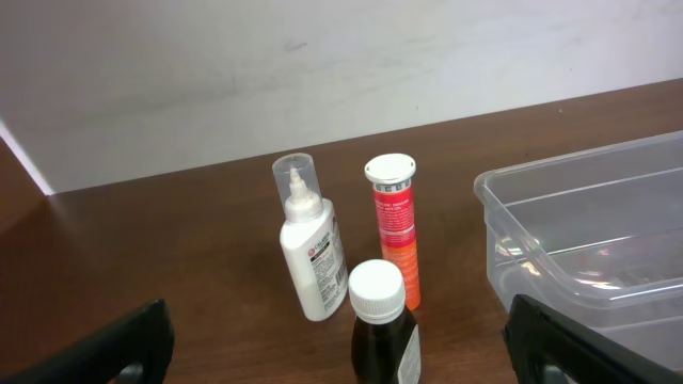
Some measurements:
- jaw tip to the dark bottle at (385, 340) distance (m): 0.102
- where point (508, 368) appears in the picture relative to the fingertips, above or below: below
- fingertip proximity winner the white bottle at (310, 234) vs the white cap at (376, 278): white cap
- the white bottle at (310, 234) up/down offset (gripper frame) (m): 0.066 down
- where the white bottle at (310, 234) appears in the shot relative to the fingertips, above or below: above
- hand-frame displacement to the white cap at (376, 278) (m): 0.018 right, 0.049 down, 0.074 forward
